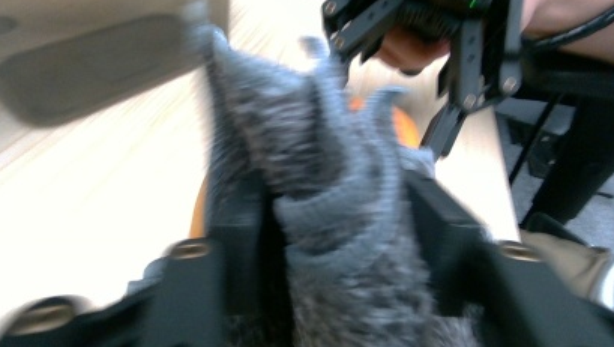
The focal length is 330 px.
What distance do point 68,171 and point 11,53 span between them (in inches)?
6.81

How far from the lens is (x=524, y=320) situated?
0.052 meters

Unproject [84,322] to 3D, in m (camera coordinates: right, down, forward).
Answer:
(-0.039, 0.026, 0.056)

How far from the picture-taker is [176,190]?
22.4 centimetres

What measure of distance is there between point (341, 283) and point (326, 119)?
0.130 feet

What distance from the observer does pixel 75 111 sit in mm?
262

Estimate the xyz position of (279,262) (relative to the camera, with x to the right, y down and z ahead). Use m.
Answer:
(-0.007, 0.023, 0.086)

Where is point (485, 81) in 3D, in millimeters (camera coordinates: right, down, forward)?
(94, -48, 171)

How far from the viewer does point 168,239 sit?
0.200 metres

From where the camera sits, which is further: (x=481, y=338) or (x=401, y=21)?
(x=401, y=21)

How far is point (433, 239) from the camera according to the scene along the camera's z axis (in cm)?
7.6

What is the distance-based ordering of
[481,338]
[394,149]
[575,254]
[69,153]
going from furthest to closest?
[575,254]
[69,153]
[394,149]
[481,338]

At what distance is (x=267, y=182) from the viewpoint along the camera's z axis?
8.9cm

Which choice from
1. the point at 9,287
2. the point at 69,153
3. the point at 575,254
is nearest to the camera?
the point at 9,287

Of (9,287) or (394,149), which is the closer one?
(394,149)

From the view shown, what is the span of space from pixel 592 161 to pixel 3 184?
57.2cm

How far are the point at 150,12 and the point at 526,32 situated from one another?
0.390m

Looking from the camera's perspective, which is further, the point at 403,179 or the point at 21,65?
the point at 21,65

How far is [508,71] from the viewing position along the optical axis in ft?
0.535

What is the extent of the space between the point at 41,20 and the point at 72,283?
12.40 inches

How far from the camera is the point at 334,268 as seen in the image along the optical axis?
0.076 metres

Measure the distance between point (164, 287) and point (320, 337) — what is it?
0.144 feet

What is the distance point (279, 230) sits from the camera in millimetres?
86
